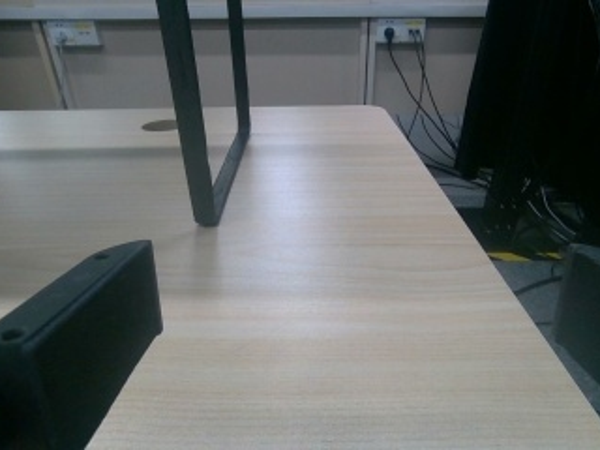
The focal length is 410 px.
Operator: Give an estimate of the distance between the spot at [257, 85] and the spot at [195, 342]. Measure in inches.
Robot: 59.4 inches
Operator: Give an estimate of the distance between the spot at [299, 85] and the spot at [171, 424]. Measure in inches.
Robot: 60.4 inches
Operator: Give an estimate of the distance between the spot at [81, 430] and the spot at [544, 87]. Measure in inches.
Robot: 54.4 inches
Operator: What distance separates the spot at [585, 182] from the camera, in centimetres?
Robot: 115.6 centimetres
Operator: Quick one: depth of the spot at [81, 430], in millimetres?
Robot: 65 millimetres
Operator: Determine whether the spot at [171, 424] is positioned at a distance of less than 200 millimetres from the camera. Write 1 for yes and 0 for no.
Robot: 1
